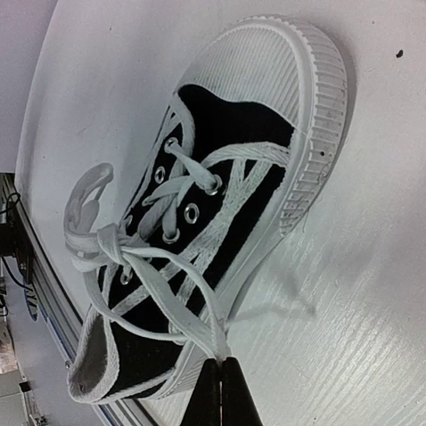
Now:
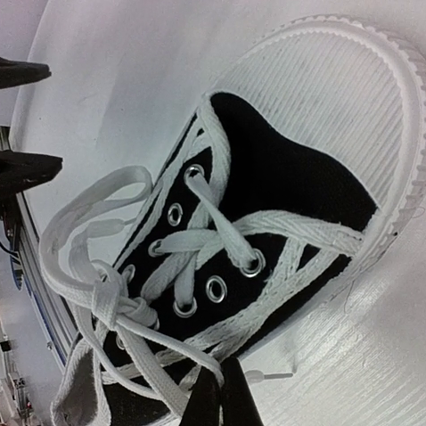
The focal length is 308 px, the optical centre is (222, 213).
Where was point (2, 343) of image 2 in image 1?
[21, 384]
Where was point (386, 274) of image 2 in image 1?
[333, 199]
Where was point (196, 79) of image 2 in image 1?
[172, 92]
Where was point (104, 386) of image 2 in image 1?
[113, 328]
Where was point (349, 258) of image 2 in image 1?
[283, 169]
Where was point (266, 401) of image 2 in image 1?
[263, 349]
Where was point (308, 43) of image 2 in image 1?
[233, 37]
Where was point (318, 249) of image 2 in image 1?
[255, 161]
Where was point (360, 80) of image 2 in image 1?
[265, 50]
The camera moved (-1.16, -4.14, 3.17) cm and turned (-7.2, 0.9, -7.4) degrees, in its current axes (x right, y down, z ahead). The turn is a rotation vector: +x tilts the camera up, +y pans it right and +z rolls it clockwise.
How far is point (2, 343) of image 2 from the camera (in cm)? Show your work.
In image 1: (21, 384)
Lens distortion: too large to triangulate
Depth by eye: about 62.9 cm
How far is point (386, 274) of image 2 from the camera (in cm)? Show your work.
In image 1: (333, 199)
Lens distortion: too large to triangulate
Depth by eye: about 10.6 cm
